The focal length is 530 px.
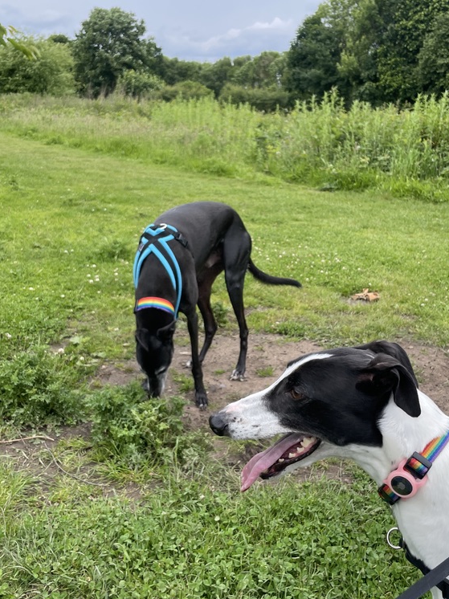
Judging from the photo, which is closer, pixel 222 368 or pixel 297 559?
pixel 297 559

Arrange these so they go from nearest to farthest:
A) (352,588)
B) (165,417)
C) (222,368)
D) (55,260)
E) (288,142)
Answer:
(352,588)
(165,417)
(222,368)
(55,260)
(288,142)

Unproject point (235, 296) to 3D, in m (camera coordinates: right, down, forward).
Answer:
(0.10, -0.03, 4.39)

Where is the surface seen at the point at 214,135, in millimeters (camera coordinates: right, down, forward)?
(-274, -4805, 15397)

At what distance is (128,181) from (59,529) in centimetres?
969

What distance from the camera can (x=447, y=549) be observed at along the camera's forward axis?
1554 mm

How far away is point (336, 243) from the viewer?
7.55 m

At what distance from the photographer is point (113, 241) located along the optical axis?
6928 mm

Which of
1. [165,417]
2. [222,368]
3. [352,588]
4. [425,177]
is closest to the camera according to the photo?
[352,588]

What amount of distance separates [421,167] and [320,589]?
10.9m

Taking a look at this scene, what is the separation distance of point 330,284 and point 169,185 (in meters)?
5.96

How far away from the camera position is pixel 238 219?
4613 mm

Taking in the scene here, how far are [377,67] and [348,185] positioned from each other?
23363 mm

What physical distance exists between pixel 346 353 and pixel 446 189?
10.1 m

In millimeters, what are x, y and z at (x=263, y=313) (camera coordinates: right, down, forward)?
(393, 137, 5252)

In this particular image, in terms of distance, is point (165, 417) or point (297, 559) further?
point (165, 417)

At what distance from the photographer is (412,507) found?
1.60 meters

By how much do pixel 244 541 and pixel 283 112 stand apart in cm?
2139

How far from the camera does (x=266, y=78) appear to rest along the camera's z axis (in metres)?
50.7

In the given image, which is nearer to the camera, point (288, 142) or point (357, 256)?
point (357, 256)

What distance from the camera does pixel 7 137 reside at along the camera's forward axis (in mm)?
17216

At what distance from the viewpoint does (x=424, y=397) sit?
5.77 feet

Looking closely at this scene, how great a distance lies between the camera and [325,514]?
2.64m
